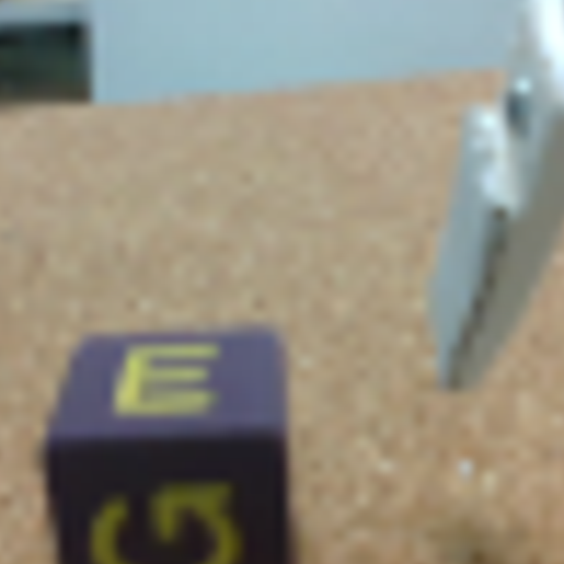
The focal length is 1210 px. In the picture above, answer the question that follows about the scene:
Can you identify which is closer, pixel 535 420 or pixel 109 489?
pixel 109 489

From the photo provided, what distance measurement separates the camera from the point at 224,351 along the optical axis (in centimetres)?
18.9

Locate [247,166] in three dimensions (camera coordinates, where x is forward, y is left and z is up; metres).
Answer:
(0.413, 0.012, 0.039)

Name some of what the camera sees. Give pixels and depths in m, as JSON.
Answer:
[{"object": "purple cube", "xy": [178, 477], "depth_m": 0.168}]

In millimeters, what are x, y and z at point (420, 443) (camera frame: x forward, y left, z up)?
(231, -26, -31)

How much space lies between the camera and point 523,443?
0.750ft

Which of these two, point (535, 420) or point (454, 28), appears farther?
point (454, 28)

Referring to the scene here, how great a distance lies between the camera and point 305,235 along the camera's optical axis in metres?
0.345

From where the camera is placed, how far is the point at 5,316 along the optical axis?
11.92 inches

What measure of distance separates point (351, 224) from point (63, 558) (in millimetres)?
193

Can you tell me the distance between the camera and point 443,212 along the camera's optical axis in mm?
355

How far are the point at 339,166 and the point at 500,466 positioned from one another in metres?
0.199

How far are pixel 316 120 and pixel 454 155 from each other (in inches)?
2.94

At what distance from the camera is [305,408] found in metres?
0.247

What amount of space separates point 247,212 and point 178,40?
691mm

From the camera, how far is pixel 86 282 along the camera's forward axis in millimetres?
322

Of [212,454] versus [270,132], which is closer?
[212,454]

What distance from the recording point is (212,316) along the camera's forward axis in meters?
0.294
